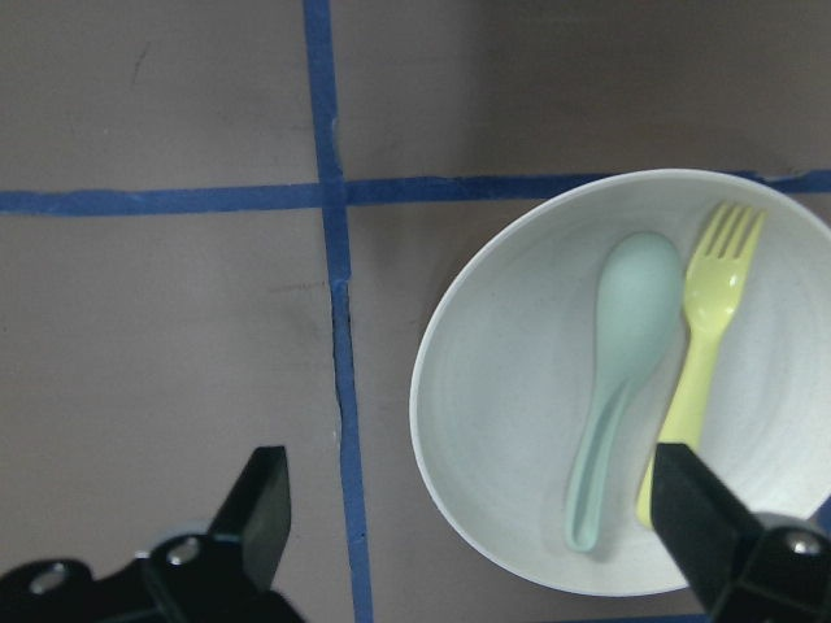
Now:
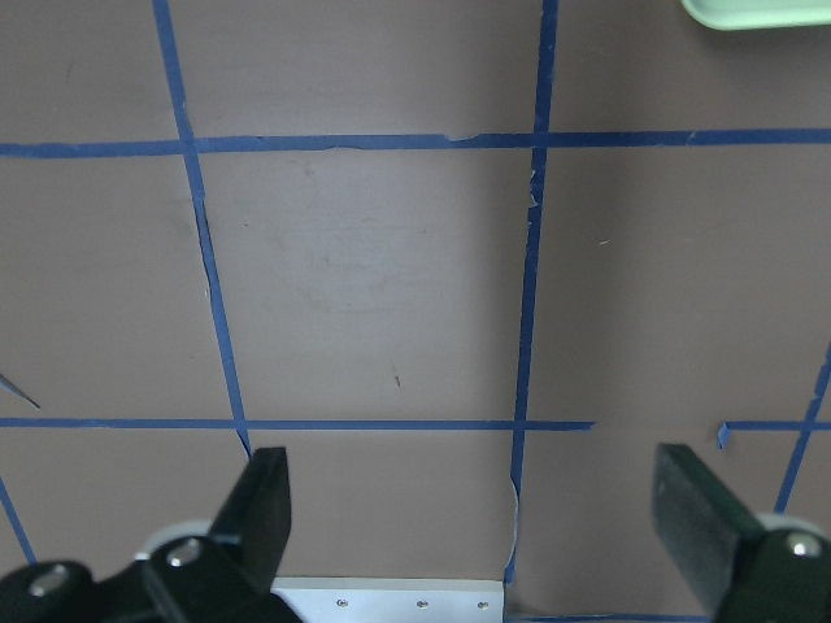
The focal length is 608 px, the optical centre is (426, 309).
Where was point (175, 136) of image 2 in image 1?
[313, 178]
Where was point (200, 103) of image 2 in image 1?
[362, 121]
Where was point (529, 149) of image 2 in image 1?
out of view
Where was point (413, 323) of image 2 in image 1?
hidden
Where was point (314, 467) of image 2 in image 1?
out of view
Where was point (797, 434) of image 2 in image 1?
out of view
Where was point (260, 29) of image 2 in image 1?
out of view
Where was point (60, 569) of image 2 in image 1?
on the gripper
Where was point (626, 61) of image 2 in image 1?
out of view
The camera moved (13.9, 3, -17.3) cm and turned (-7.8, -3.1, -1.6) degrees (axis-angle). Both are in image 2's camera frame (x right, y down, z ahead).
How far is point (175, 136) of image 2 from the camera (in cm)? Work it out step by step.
Same point in image 1: (313, 178)
Lens distortion: small
Without the rotation = (313, 178) rotated by (7.8, 3.1, 1.6) degrees = (348, 87)
Shift in x = 348 - 175 = 173 px
Pixels from centre = 348 - 426 = -78 px
Depth = (focal length * move right - pixels from centre * move ahead) / shift = (608 * 13.9 - (-78) * (-17.3)) / 173 = (8451.2 - 1349.4) / 173 = 7101.8 / 173 = 41.1 cm
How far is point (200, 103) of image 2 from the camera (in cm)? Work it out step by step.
Same point in image 1: (362, 121)
Lens distortion: small
Without the rotation = (362, 121) rotated by (7.8, 3.1, 1.6) degrees = (399, 25)
Shift in x = 399 - 200 = 199 px
Pixels from centre = 399 - 426 = -27 px
Depth = (focal length * move right - pixels from centre * move ahead) / shift = (608 * 13.9 - (-27) * (-17.3)) / 199 = (8451.2 - 467.1) / 199 = 7984.1 / 199 = 40.1 cm
